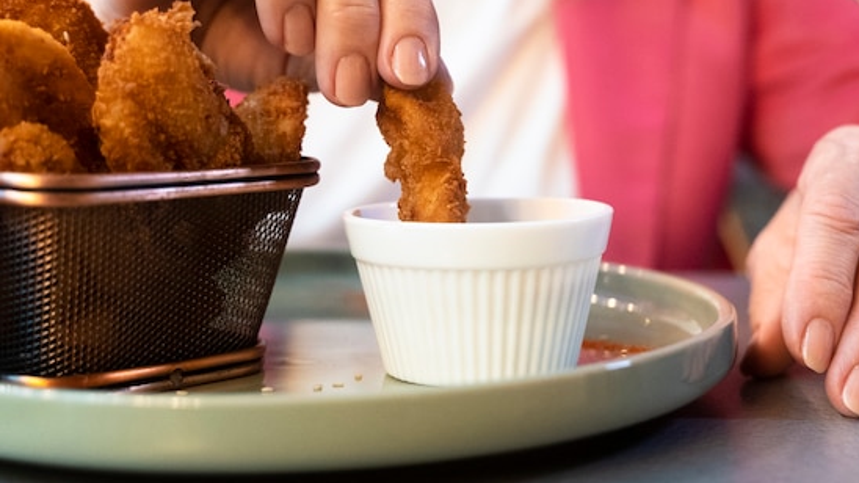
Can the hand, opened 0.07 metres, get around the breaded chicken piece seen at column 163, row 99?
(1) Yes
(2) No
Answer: (1) Yes
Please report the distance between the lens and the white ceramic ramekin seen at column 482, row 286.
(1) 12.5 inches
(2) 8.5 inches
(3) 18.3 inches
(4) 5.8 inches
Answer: (3) 18.3 inches
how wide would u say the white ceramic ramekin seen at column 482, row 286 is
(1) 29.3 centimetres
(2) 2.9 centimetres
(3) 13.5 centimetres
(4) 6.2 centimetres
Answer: (4) 6.2 centimetres
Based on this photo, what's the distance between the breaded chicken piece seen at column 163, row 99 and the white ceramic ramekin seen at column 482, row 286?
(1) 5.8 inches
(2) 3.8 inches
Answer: (2) 3.8 inches
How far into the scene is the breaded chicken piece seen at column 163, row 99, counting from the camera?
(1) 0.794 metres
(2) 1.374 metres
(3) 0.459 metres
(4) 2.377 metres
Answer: (3) 0.459 metres
